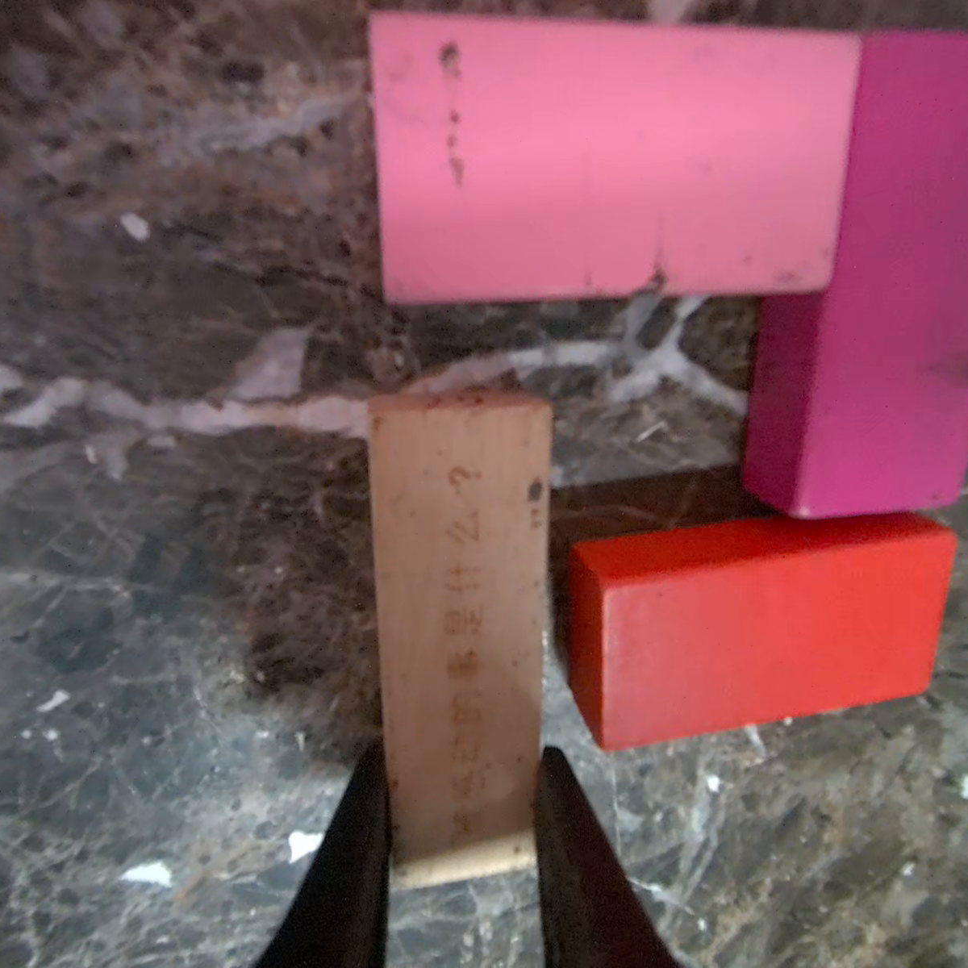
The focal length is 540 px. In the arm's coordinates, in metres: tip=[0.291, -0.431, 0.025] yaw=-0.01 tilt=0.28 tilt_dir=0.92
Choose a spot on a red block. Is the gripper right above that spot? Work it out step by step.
Red block: pixel (756, 627)
Where the gripper would land: (462, 777)
Gap right in the picture ≈ 0.046 m
Gap up in the picture ≈ 0.027 m
Picture right, in the arm's axes = (cos(yaw), sin(yaw)) = (cos(-0.01), sin(-0.01)) = (1.000, -0.010)
Picture up, in the arm's axes = (-sin(yaw), cos(yaw)) = (0.010, 1.000)
Move = gap right * picture right + gap up * picture up = 0.046 * (1.000, -0.010) + 0.027 * (0.010, 1.000) = (0.046, 0.027) m
Target = tip + move = (0.291, -0.431) + (0.046, 0.027) = (0.337, -0.404) m
Length of the move = sqrt(0.046^2 + 0.027^2) = 0.053 m
Lined up (within 0.02 m)? 0.053 >= 0.02, so no
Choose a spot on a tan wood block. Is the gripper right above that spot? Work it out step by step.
Tan wood block: pixel (461, 586)
Where the gripper would land: (462, 777)
Gap right in the picture ≈ -0.002 m
Gap up in the picture ≈ 0.038 m
Picture right, in the arm's axes = (cos(yaw), sin(yaw)) = (cos(-0.01), sin(-0.01)) = (1.000, -0.010)
Picture up, in the arm's axes = (-sin(yaw), cos(yaw)) = (0.010, 1.000)
Move = gap right * picture right + gap up * picture up = -0.002 * (1.000, -0.010) + 0.038 * (0.010, 1.000) = (-0.002, 0.038) m
Target = tip + move = (0.291, -0.431) + (-0.002, 0.038) = (0.289, -0.393) m
Length of the move = sqrt((-0.002)^2 + 0.038^2) = 0.038 m
Lined up (within 0.02 m)? 0.038 >= 0.02, so no
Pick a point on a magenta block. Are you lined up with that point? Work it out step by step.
Magenta block: pixel (893, 276)
Where the gripper would land: (462, 777)
Gap right in the picture ≈ 0.058 m
Gap up in the picture ≈ 0.078 m
Picture right, in the arm's axes = (cos(yaw), sin(yaw)) = (cos(-0.01), sin(-0.01)) = (1.000, -0.010)
Picture up, in the arm's axes = (-sin(yaw), cos(yaw)) = (0.010, 1.000)
Move = gap right * picture right + gap up * picture up = 0.058 * (1.000, -0.010) + 0.078 * (0.010, 1.000) = (0.059, 0.077) m
Target = tip + move = (0.291, -0.431) + (0.059, 0.077) = (0.350, -0.354) m
Length of the move = sqrt(0.059^2 + 0.077^2) = 0.097 m
Lined up (within 0.02 m)? 0.097 >= 0.02, so no
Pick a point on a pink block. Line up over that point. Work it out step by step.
Pink block: pixel (607, 159)
Where the gripper would land: (462, 777)
Gap right in the picture ≈ 0.016 m
Gap up in the picture ≈ 0.090 m
Picture right, in the arm's axes = (cos(yaw), sin(yaw)) = (cos(-0.01), sin(-0.01)) = (1.000, -0.010)
Picture up, in the arm's axes = (-sin(yaw), cos(yaw)) = (0.010, 1.000)
Move = gap right * picture right + gap up * picture up = 0.016 * (1.000, -0.010) + 0.090 * (0.010, 1.000) = (0.017, 0.090) m
Target = tip + move = (0.291, -0.431) + (0.017, 0.090) = (0.308, -0.341) m
Length of the move = sqrt(0.017^2 + 0.090^2) = 0.092 m
Lined up before moving (within 0.02 m)? 0.092 >= 0.02, so no
